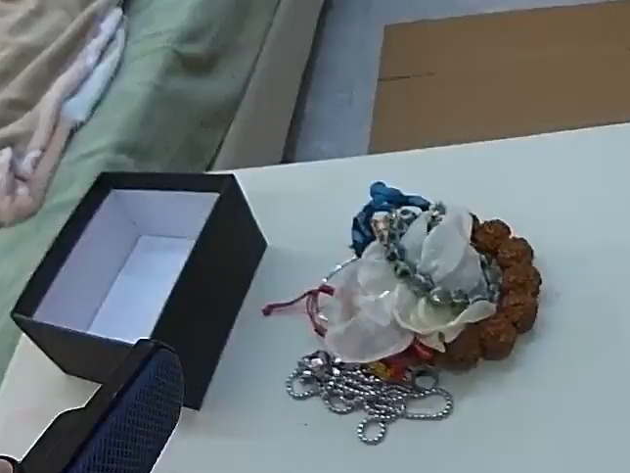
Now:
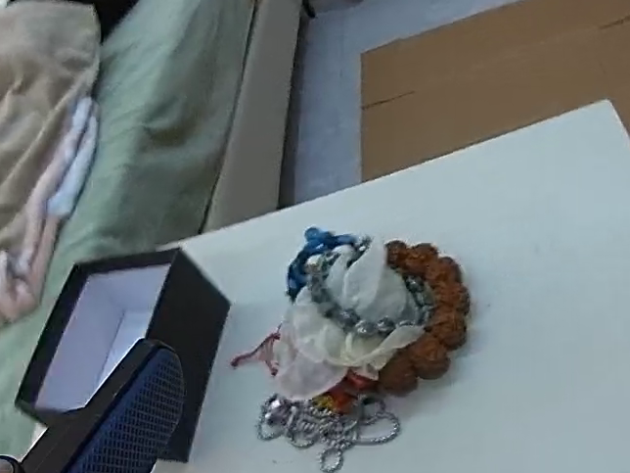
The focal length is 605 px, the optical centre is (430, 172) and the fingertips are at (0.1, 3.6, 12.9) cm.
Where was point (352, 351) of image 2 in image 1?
[423, 317]
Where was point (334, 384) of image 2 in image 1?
[398, 350]
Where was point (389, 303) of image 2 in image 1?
[466, 274]
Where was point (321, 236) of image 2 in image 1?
[388, 193]
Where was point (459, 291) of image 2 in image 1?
[533, 275]
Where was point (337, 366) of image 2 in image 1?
[406, 332]
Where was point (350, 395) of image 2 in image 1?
[406, 364]
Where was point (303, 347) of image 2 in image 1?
[367, 306]
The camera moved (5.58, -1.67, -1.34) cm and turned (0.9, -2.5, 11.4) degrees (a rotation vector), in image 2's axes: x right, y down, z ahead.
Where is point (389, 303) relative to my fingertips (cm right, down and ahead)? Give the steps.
Same point in image 1: (466, 274)
Lens distortion: small
Without the rotation = (466, 274) rotated by (-0.9, 2.5, -11.4) degrees = (513, 272)
Shift in x = 513 - 389 = 124 px
Pixels from centre = 513 - 430 = 83 px
Depth = (focal length * move right - pixels from centre * move ahead) / shift = (605 * 5.58 - 83 * (-1.34)) / 124 = (3375.9 - (-111.22)) / 124 = 3487.12 / 124 = 28.1 cm
Right of the camera = (x - centre x) * depth / focal length = (389 - 430) * 28.1 / 605 = -1.9 cm
Down from the camera = (y - centre y) * depth / focal length = (303 - 172) * 28.1 / 605 = 6.1 cm
Offset = (right, down, depth) - fingertips = (-1.9, 6.1, 28.1) - (0.1, 3.6, 12.9) = (-2.0, 2.5, 15.2) cm
If I closed now, would that point be between the fingertips? no
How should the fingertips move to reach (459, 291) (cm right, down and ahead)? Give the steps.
Same point in image 1: (533, 275)
Lens distortion: small
Without the rotation = (533, 275) rotated by (-0.9, 2.5, -11.4) degrees = (580, 260)
Shift in x = 580 - 459 = 121 px
Pixels from centre = 580 - 430 = 150 px
Depth = (focal length * move right - pixels from centre * move ahead) / shift = (605 * 5.58 - 150 * (-1.34)) / 121 = (3375.9 - (-201)) / 121 = 3576.9 / 121 = 29.6 cm
Right of the camera = (x - centre x) * depth / focal length = (459 - 430) * 29.6 / 605 = 1.4 cm
Down from the camera = (y - centre y) * depth / focal length = (291 - 172) * 29.6 / 605 = 5.8 cm
Offset = (right, down, depth) - fingertips = (1.4, 5.8, 29.6) - (0.1, 3.6, 12.9) = (1.3, 2.2, 16.7) cm
If I closed now, would that point be between the fingertips? no
